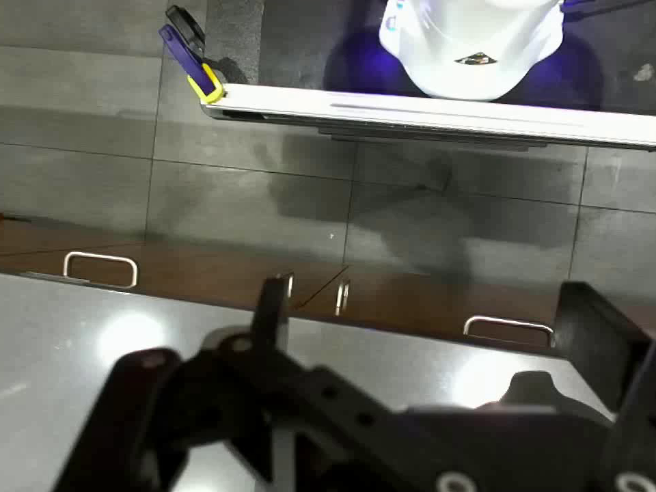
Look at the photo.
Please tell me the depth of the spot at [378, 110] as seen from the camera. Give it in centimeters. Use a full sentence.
Measured from the camera, the spot at [378, 110] is 54.5 centimeters away.
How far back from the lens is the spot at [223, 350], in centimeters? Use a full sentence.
Relative to the camera, the spot at [223, 350] sits at a depth of 11.3 centimeters.
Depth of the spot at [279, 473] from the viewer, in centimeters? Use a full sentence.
The distance between the lens and the spot at [279, 473] is 9.9 centimeters.
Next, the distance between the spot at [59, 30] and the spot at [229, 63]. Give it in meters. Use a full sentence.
Measured point to point, the spot at [59, 30] and the spot at [229, 63] are 1.169 meters apart.
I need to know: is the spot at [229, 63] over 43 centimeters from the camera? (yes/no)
yes
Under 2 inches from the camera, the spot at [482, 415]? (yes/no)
no
